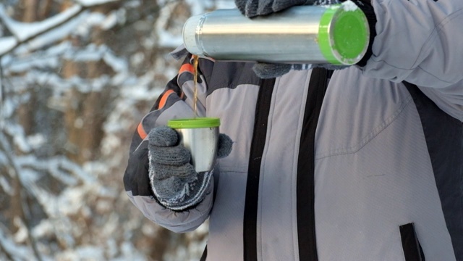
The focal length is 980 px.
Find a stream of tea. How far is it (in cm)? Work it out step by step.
Pixel: (195, 85)
Edges: (194, 118), (195, 55)
Size in the image = √((195 - 194)² + (118 - 55)²) = 63 px
Physical size ≈ 9.7 cm
Distance from the camera = focal length · physical size / size in the image = 980 · 9.7 / 63 = 150.9 cm
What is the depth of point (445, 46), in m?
1.205
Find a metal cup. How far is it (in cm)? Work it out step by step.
Pixel: (199, 140)
Edges: (189, 119), (212, 168)
Size in the image = √((212 - 189)² + (168 - 119)²) = 54 px
Physical size ≈ 7.5 cm
Distance from the camera = focal length · physical size / size in the image = 980 · 7.5 / 54 = 136.1 cm
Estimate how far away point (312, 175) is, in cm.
142.1
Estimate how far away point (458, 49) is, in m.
1.203
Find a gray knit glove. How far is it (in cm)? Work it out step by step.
Pixel: (178, 170)
Edges: (164, 126), (189, 207)
Size in the image = √((189 - 164)² + (207 - 126)²) = 85 px
Physical size ≈ 11.8 cm
Distance from the camera = focal length · physical size / size in the image = 980 · 11.8 / 85 = 136.0 cm
